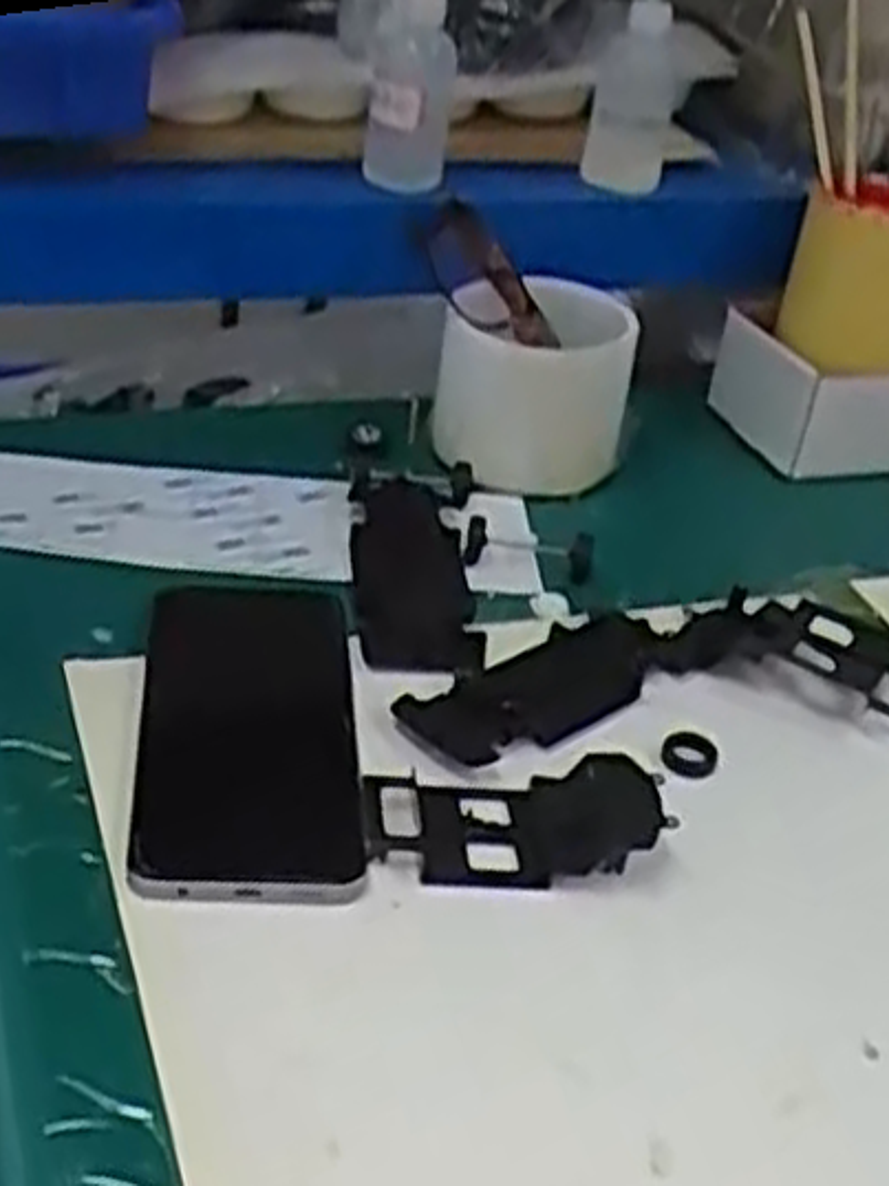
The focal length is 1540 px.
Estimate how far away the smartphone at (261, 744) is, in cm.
54.2
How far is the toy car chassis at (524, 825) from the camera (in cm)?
50.7
